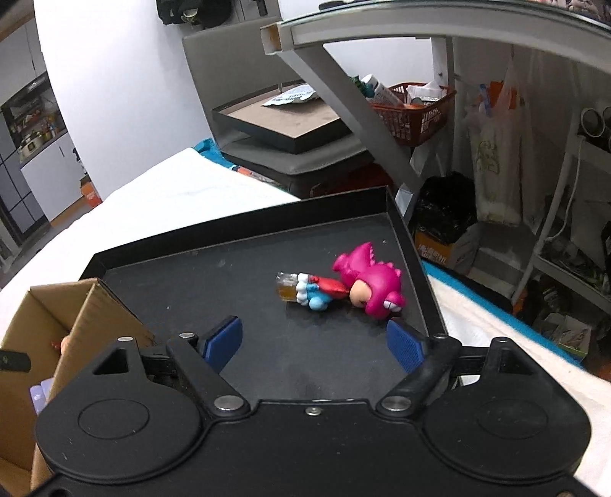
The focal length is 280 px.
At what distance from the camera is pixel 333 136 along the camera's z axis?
531mm

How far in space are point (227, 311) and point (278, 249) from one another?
0.265 feet

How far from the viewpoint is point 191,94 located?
50.48 inches

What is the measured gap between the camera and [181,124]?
4.358ft

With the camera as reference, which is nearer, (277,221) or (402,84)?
(277,221)

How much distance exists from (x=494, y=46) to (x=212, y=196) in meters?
0.614

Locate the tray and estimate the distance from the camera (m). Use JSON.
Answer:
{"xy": [228, 275], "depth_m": 0.271}

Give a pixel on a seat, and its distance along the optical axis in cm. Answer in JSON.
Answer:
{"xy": [299, 162], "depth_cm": 47.8}

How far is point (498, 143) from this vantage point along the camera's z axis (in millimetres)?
372

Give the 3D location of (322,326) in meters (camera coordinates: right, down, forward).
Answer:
(0.007, 0.056, 0.212)

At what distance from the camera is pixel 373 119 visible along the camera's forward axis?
39.4 centimetres

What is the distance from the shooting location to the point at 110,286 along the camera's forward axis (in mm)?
301

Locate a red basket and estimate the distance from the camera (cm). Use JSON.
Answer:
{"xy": [416, 111], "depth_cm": 39.1}

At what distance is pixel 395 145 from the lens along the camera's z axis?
1.499ft

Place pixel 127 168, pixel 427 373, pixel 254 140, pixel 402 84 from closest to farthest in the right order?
pixel 427 373 → pixel 402 84 → pixel 254 140 → pixel 127 168

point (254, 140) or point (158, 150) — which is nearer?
point (254, 140)

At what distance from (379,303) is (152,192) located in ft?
1.656

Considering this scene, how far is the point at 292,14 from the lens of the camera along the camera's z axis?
0.693m

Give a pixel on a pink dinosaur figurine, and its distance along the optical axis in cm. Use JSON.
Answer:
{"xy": [362, 286], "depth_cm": 19.6}

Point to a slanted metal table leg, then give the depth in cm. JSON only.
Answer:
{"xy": [343, 99], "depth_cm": 34.2}

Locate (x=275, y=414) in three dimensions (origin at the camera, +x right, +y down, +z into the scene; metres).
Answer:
(-0.008, 0.035, 0.054)

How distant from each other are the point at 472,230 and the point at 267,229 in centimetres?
47.6
